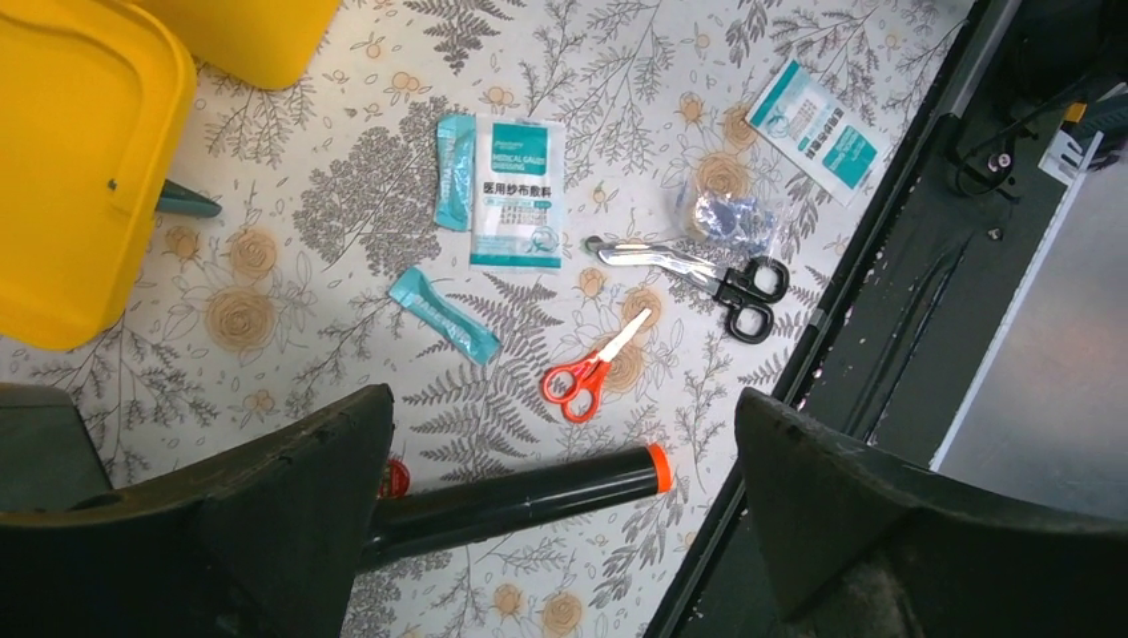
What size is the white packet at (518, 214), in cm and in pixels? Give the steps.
Actual size: about 9.8 cm
Endpoints: (516, 270), (523, 120)
Size in the image = sqrt((523 - 516)^2 + (270 - 120)^2) = 150 px
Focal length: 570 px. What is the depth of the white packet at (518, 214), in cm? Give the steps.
Depth = focal length * actual size / size in the image = 570 * 9.8 / 150 = 37.2 cm
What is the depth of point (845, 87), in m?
0.415
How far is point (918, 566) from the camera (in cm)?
6.9
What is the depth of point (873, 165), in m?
0.418
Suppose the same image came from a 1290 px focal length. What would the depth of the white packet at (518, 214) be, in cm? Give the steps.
Depth = focal length * actual size / size in the image = 1290 * 9.8 / 150 = 84.3 cm
